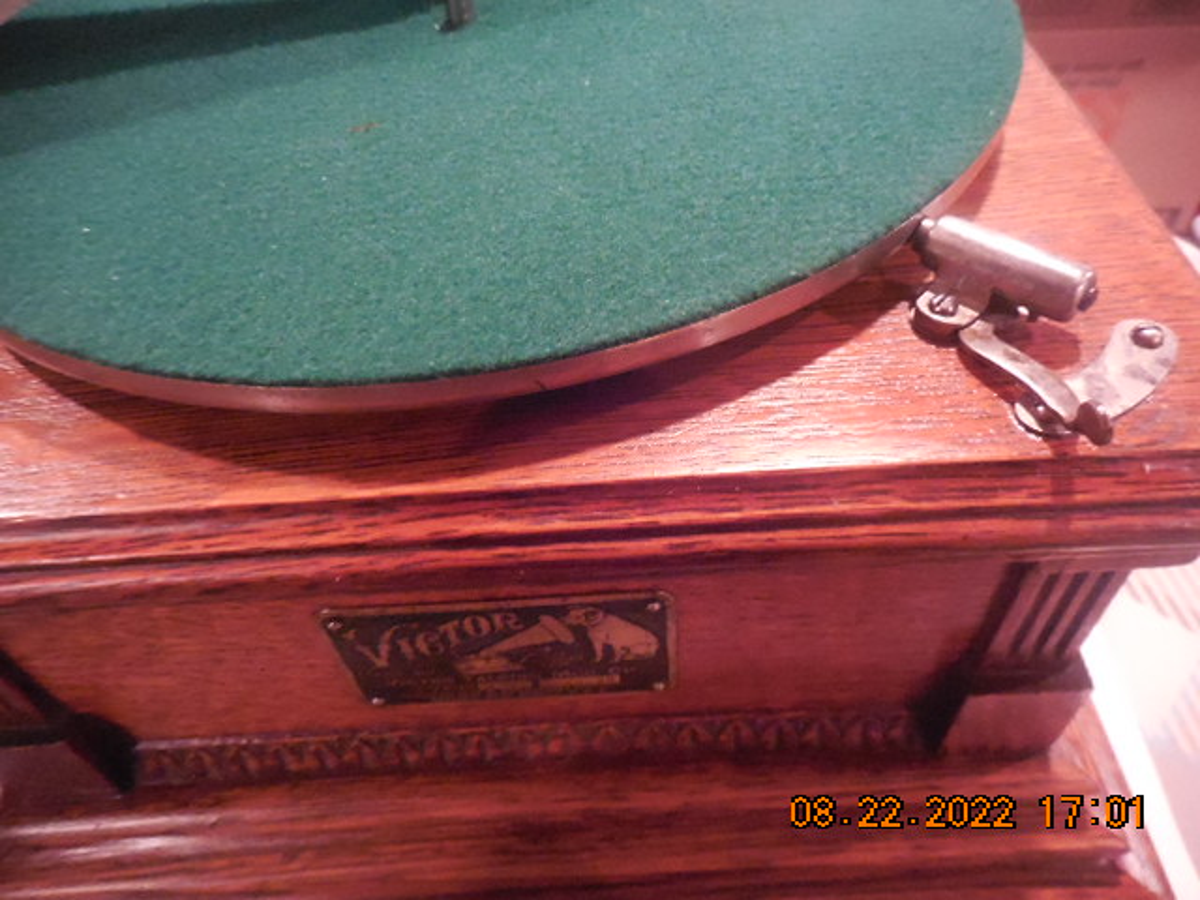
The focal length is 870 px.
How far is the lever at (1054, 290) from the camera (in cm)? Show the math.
Edge pixels: (914, 232), (1143, 402)
Real size ≈ 4.8 cm
Size in pixels = √((1143 − 914)² + (402 − 232)²) = 285 px
Depth = focal length × real size ÷ size in pixels = 870 × 4.8 ÷ 285 = 14.7 cm
